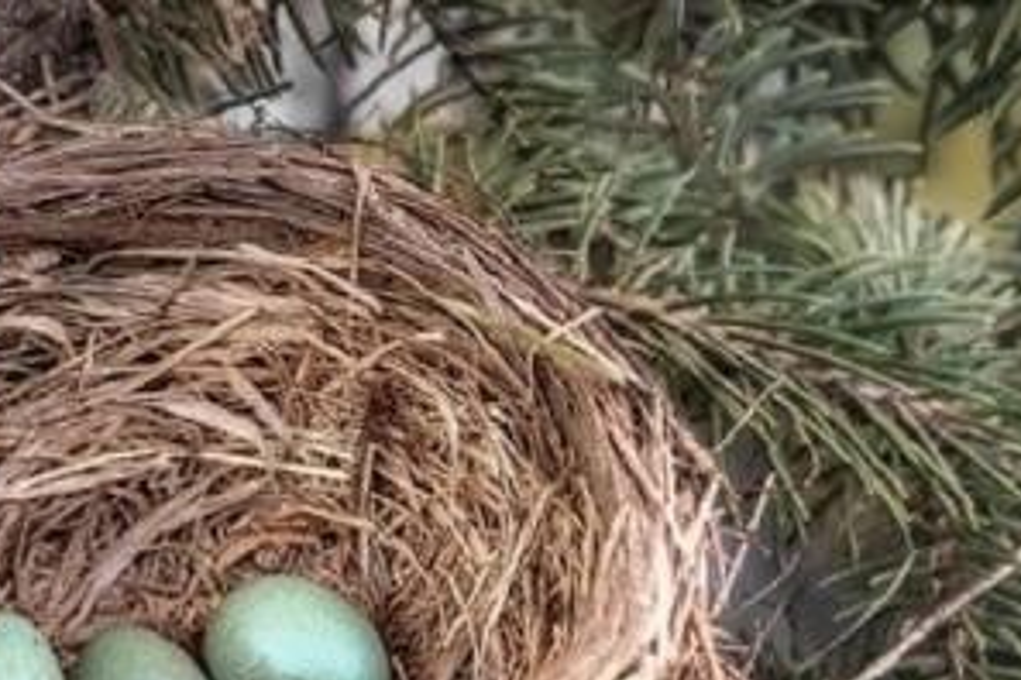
Estimate depth: the speckled egg at (297, 647).

54.6 cm

